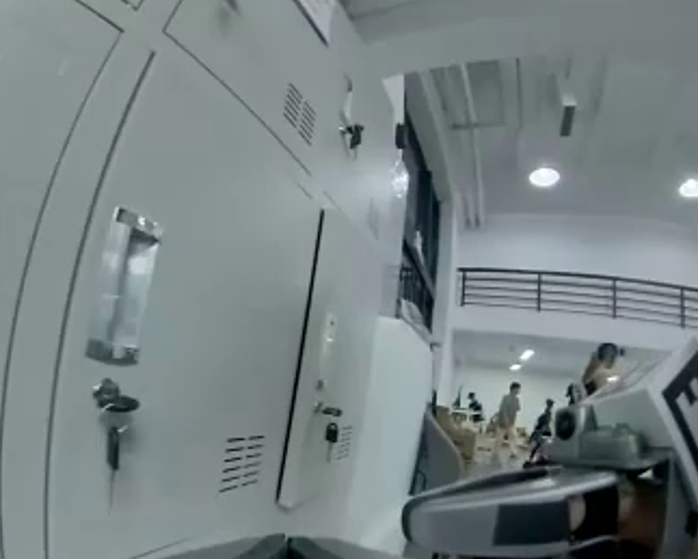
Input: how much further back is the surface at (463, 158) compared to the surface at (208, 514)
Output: 235 inches
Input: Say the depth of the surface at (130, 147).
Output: 9 inches
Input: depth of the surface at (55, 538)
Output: 4 inches
